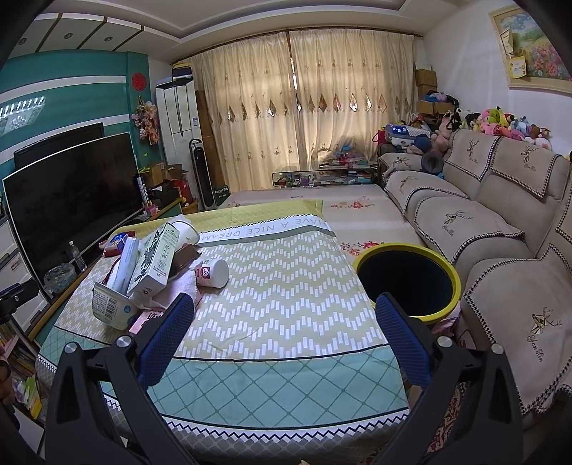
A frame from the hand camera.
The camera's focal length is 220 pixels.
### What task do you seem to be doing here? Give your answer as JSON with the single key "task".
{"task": "clearing items off the table, probably into the round bin"}

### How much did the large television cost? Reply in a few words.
Can't tell from the photo.

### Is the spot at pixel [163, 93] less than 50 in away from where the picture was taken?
No.

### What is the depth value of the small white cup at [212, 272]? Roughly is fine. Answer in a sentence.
Its depth is about 12 in.

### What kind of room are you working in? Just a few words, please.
A cluttered living room.

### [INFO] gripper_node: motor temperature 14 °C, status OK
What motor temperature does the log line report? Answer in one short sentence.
The log reports a motor temperature of 14 °C.

